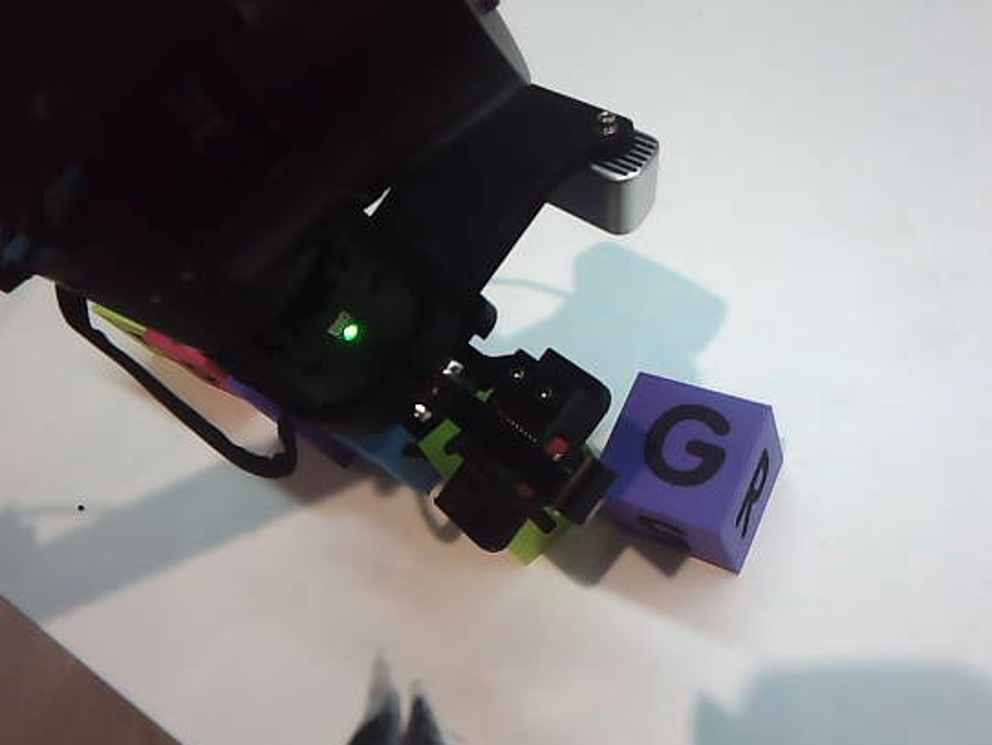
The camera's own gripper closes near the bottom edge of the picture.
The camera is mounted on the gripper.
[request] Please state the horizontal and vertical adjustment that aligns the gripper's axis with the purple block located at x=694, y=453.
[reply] You'd move 81 millimetres right and 91 millimetres down.
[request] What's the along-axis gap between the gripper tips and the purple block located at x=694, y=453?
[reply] It's 176 millimetres.
